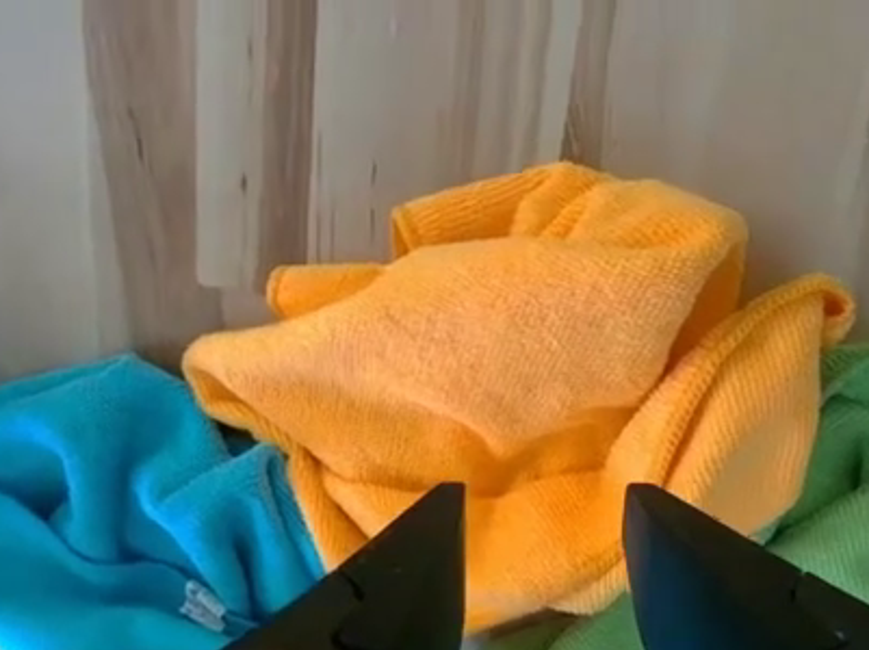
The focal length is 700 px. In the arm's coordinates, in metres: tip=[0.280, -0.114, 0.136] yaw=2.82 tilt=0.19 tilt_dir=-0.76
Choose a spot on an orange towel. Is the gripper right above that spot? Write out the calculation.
Orange towel: at (508, 347)
Spot straight below the gripper: (587, 376)
Error right in the image ≈ -0.022 m
Error up in the image ≈ 0.009 m
Image right, in the arm's axes = (cos(yaw), sin(yaw)) = (cos(2.82), sin(2.82)) = (-0.949, 0.316)
Image up, in the arm's axes = (-sin(yaw), cos(yaw)) = (-0.316, -0.949)
Move = error right × image right + error up × image up = -0.022 × (-0.949, 0.316) + 0.009 × (-0.316, -0.949) = (0.018, -0.015) m
New position = tip + move = (0.280, -0.114) + (0.018, -0.015) = (0.298, -0.129) m
Distance to move = √(0.018² + (-0.015)²) = 0.023 m
Lined up (within 0.02 m)? 0.023 ≥ 0.02, so no
